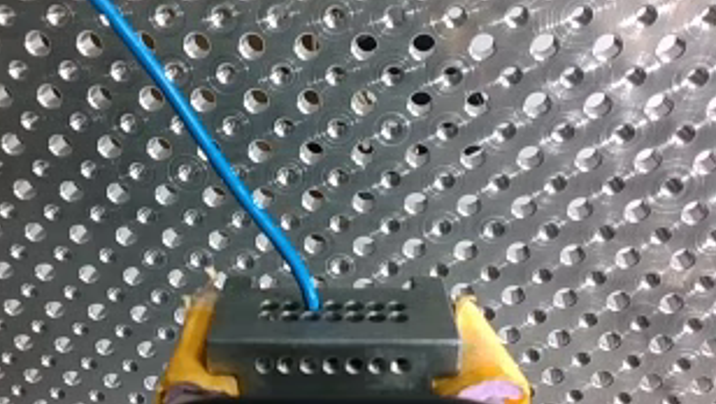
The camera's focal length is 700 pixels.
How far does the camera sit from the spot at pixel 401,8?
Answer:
The scene depth at the spot at pixel 401,8 is 24.0 cm.
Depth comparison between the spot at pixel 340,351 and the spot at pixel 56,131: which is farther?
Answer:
Checking the spot at pixel 340,351 against the spot at pixel 56,131, the farther from the camera turns out to be the spot at pixel 56,131.
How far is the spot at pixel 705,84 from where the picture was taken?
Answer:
The distance from the camera to the spot at pixel 705,84 is 24.2 cm.
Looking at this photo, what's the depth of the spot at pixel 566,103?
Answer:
In camera coordinates, the spot at pixel 566,103 has a depth of 25.0 cm.
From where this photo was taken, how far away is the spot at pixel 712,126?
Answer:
From where the picture was taken, the spot at pixel 712,126 is about 24.9 cm away.
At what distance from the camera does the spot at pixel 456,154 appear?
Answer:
The camera is separated from the spot at pixel 456,154 by 26.1 cm.
